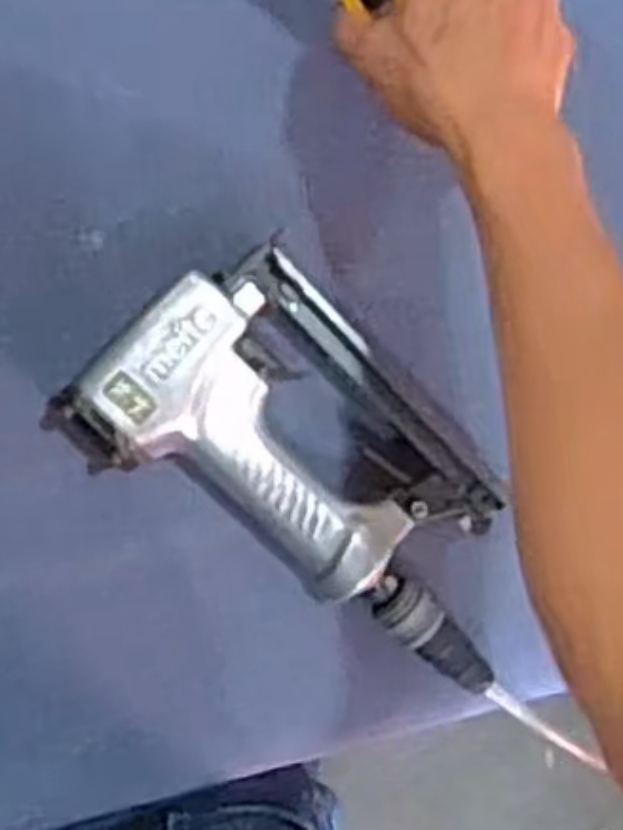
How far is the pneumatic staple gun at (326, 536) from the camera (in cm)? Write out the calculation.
Opposite edges: (123, 327), (492, 685)
True span ≈ 25.3 cm
Span in pixels = √((492 − 123)² + (685 − 327)²) = 514 px
Focal length ≈ 1250 px
Distance from the camera = focal length × true span ÷ span in pixels = 1250 × 25.3 ÷ 514 = 61.5 cm
